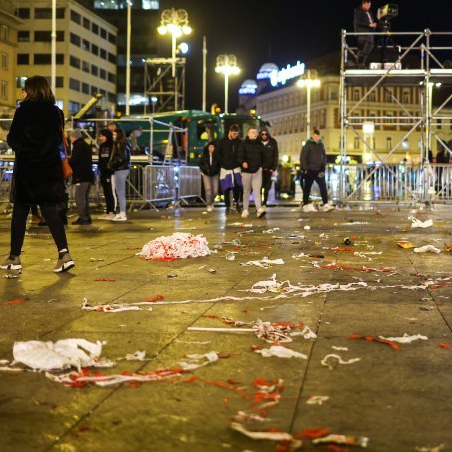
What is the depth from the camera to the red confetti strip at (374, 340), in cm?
437.1
